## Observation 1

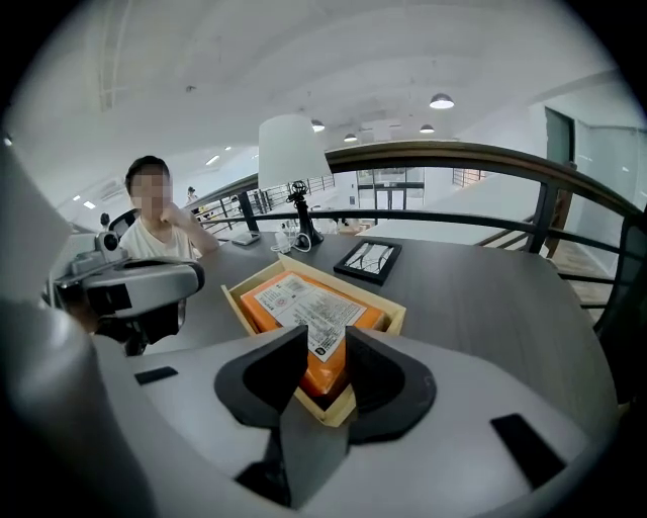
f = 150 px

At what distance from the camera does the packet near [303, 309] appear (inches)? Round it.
6
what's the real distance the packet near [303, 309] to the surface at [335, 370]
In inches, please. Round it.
3
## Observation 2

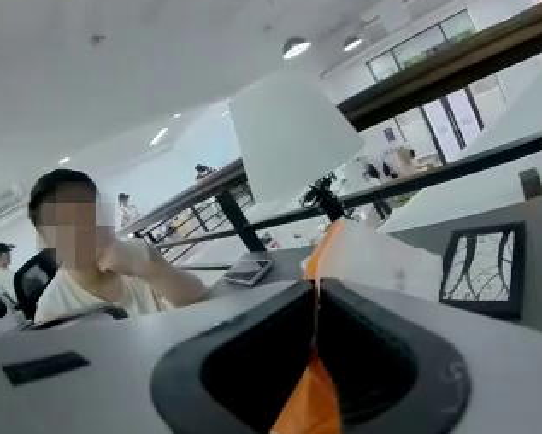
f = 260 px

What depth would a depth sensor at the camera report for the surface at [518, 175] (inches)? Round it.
53
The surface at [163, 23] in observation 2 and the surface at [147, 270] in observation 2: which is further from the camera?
surface at [163, 23] in observation 2
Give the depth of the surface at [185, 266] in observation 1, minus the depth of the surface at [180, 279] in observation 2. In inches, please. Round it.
-27
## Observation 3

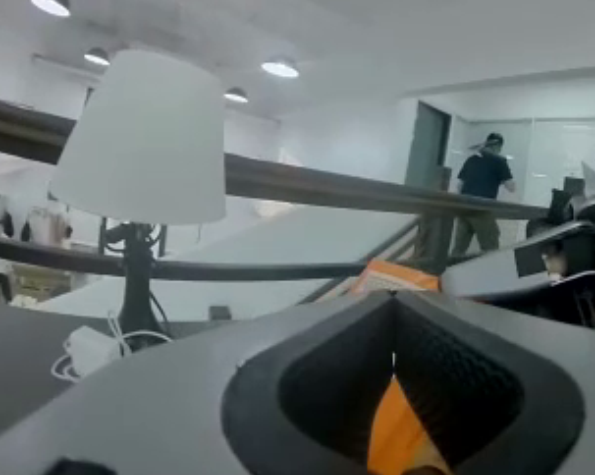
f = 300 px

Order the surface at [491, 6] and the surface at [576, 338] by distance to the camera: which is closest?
surface at [576, 338]
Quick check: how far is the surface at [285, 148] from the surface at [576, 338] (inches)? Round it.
235
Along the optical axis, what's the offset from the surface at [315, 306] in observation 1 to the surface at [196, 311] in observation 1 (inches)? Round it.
5
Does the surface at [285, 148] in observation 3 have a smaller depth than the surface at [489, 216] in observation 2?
No
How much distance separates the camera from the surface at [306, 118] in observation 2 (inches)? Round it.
13
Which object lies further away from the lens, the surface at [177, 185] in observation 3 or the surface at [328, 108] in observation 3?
surface at [328, 108] in observation 3
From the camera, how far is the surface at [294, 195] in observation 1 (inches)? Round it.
17
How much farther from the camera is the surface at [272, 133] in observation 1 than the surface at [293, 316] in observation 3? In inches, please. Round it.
8
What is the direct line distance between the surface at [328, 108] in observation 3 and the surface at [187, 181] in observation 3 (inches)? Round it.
195
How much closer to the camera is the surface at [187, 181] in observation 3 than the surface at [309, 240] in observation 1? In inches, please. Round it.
5
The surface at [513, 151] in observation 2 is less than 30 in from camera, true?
Yes
